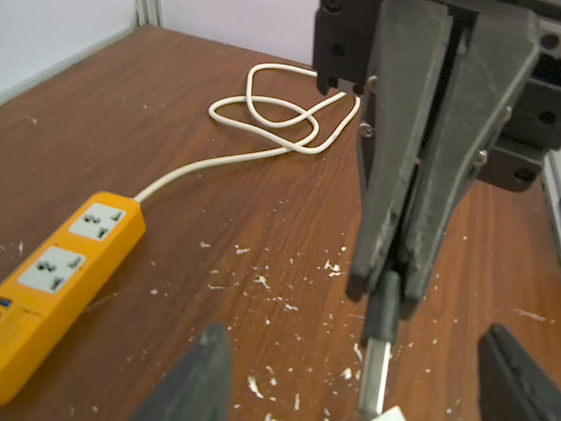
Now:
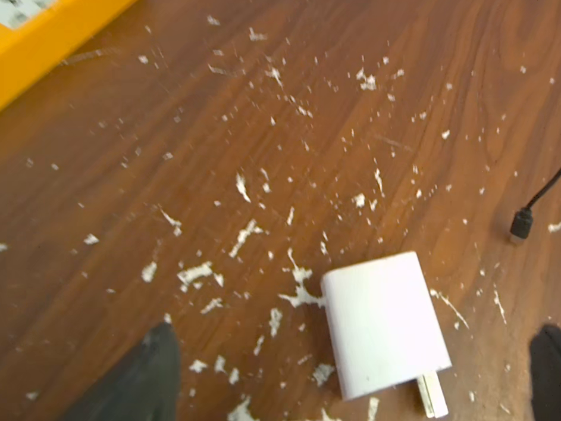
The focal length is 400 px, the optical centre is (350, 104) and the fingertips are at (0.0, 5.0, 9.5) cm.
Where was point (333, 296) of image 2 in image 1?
out of view
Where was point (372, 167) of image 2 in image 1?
[351, 342]
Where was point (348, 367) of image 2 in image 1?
out of view
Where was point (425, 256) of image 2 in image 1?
[405, 408]
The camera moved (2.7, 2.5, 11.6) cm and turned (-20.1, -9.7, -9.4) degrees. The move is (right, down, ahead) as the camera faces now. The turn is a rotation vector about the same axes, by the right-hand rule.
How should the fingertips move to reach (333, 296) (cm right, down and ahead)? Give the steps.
Match in image 1: out of view, so can't triangulate
Depth ≈ 19.2 cm
Right of the camera ≈ -0.8 cm
Down from the camera ≈ 8.5 cm
From the fingertips = (right, down, depth) - fingertips = (-0.8, 8.5, 19.2) - (0.0, 5.0, 9.5) = (-0.8, 3.5, 9.7) cm
Between the fingers? no
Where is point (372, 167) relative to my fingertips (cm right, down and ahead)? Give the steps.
Match in image 1: (351, 342)
Lens distortion: small, but non-square pixels can throw off triangulation
Depth ≈ 25.9 cm
Right of the camera ≈ 1.4 cm
Down from the camera ≈ 3.8 cm
From the fingertips = (right, down, depth) - fingertips = (1.4, 3.8, 25.9) - (0.0, 5.0, 9.5) = (1.4, -1.2, 16.4) cm
Between the fingers? no
